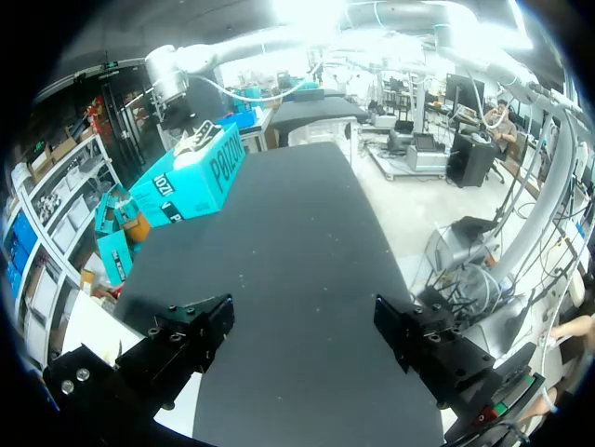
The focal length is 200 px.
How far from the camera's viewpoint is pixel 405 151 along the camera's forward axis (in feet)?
6.46

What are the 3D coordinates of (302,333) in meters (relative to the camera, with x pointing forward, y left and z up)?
(0.264, 0.001, -0.155)

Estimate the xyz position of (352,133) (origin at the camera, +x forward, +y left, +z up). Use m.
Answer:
(1.296, -0.365, 0.706)

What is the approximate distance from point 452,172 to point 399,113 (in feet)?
5.23

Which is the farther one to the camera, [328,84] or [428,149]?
[328,84]

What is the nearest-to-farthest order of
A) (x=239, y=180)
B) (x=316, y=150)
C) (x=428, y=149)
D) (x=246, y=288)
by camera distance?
1. (x=246, y=288)
2. (x=239, y=180)
3. (x=316, y=150)
4. (x=428, y=149)

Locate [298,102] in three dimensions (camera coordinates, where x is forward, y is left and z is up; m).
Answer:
(1.821, 0.048, 1.376)

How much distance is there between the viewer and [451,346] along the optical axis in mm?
47

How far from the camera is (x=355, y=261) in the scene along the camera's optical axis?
344mm

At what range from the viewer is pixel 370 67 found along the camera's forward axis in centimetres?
143.7

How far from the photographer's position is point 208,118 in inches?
57.69

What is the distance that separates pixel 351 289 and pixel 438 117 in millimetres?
5131

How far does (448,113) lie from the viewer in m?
1.38

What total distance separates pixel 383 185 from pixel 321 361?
1.77 meters

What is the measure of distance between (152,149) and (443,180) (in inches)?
187.33

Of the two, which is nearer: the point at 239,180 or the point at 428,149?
the point at 239,180

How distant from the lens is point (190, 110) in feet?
1.51

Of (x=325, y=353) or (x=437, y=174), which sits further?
(x=437, y=174)

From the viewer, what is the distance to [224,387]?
0.20m

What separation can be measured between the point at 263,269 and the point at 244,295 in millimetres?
63

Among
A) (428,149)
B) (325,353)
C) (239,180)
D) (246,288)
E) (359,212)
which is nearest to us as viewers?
(325,353)

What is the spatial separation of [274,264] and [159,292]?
28.1 centimetres

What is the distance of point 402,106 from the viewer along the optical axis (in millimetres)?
2779
